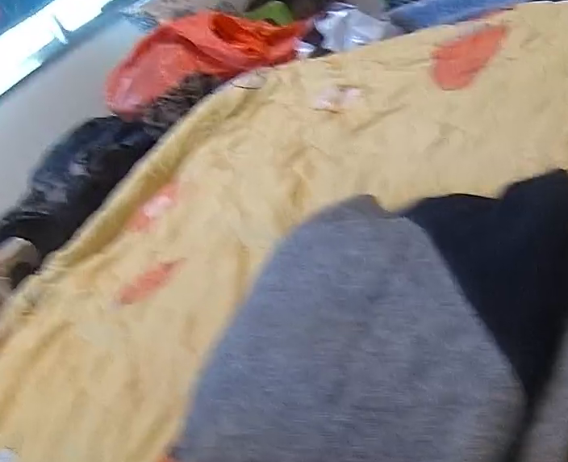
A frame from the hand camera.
Q: Give me the depth of point (x=493, y=113). Report lengths in millimeters. Tell me briefly.
A: 471 millimetres.
Q: What's the camera depth reading for point (x=233, y=302)? Report lengths in millimeters. Tell me briefly.
A: 436 millimetres, roughly.
Q: Need to know if point (x=153, y=120) is further from the camera than point (x=426, y=340). (Y/N)
A: Y
Q: What's the depth to point (x=475, y=392)? Report lengths in millimeters. Tell me briefly.
A: Estimated at 196 millimetres.
Q: what depth is point (x=472, y=452) at
Report lengths in millimeters. Tell me briefly.
A: Roughly 177 millimetres from the viewpoint.
Q: I need to know: is point (x=523, y=369) over 460 millimetres from the camera? (Y/N)
A: N
